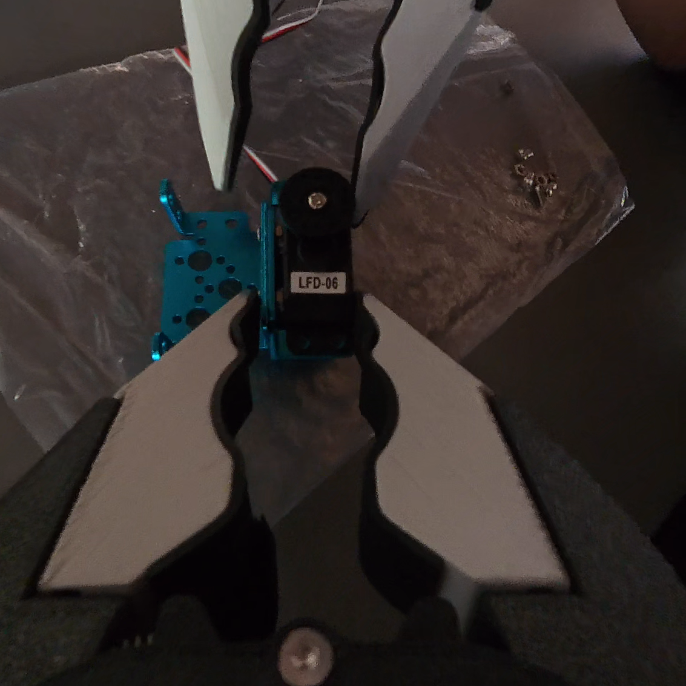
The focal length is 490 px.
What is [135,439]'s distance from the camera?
0.082 metres

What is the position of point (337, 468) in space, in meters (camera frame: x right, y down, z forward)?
(-0.002, 0.042, 0.165)

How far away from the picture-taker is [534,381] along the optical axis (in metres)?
0.211

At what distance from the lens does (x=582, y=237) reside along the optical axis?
0.831 ft

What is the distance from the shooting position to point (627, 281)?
255 millimetres

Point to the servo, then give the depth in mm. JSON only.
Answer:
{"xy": [314, 264], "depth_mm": 135}

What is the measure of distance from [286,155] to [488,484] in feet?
0.545

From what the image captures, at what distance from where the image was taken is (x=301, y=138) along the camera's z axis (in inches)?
8.19

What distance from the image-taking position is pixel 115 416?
86mm

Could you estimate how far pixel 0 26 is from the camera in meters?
0.174

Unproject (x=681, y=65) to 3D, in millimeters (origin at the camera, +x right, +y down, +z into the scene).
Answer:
(205, -169, 311)

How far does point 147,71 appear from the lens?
0.624 feet

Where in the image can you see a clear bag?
(34,201)
